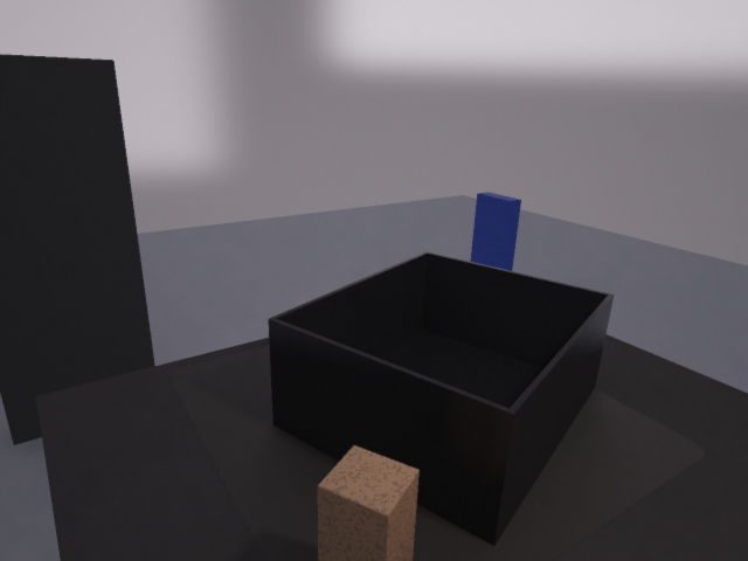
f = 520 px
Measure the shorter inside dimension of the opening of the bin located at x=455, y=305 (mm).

244

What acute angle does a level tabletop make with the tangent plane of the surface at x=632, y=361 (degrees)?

0

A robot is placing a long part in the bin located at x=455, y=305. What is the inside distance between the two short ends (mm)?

291

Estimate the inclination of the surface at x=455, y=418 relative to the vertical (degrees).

0

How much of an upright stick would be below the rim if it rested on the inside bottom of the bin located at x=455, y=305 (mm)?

120

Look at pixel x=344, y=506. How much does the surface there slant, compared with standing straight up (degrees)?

0

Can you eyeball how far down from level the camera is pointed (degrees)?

20

